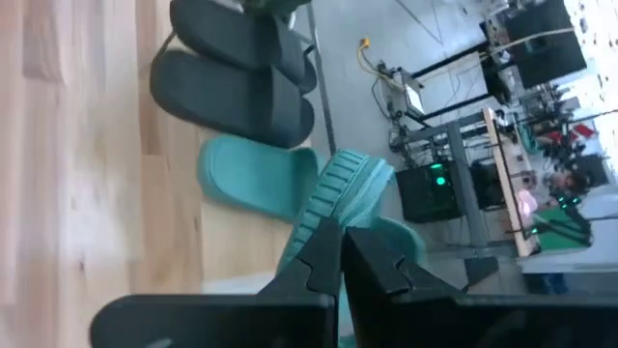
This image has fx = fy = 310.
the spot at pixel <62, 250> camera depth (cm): 36.6
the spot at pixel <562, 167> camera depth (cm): 294.5
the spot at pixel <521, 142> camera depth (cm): 284.0
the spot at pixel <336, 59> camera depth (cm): 272.2
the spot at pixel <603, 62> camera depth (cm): 274.0
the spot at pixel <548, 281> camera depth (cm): 518.1
